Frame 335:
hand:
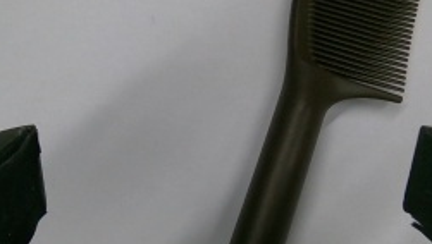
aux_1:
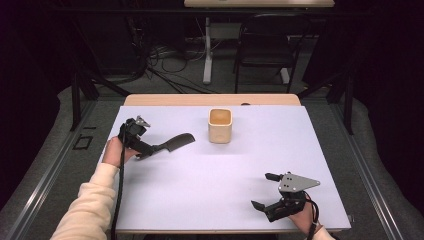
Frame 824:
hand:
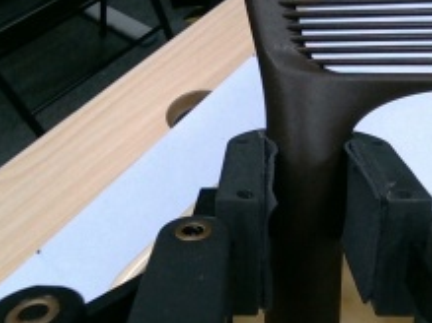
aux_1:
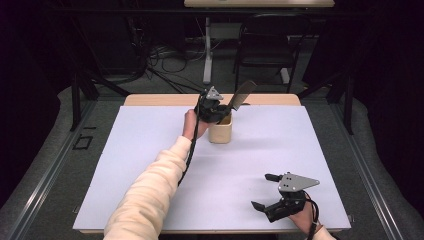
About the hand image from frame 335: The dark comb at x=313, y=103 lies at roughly 14.4 centimeters from the camera.
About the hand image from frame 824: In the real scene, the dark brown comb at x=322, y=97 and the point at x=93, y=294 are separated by 18.6 centimeters, point to point.
